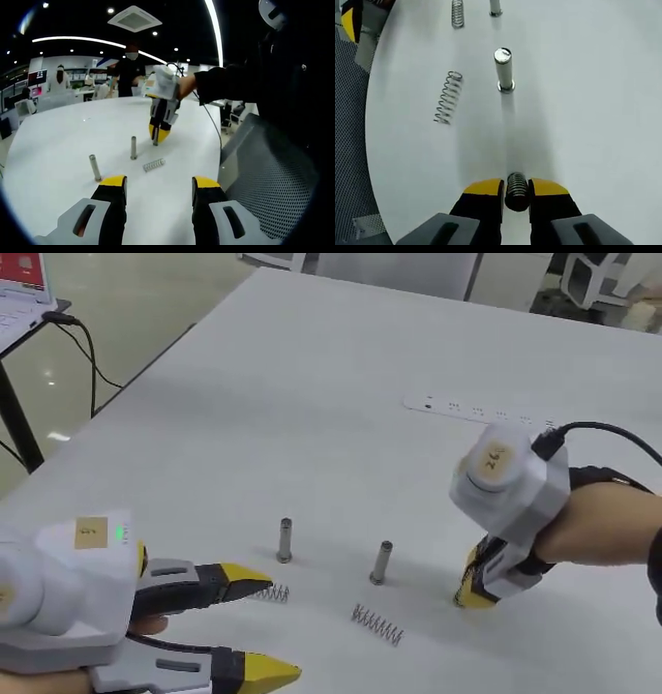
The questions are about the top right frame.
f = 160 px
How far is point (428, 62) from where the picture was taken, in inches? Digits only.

6.4

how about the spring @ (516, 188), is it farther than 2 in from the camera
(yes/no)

Yes.

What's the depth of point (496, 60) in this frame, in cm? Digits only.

9.5

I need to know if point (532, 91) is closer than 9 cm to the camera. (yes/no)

No.

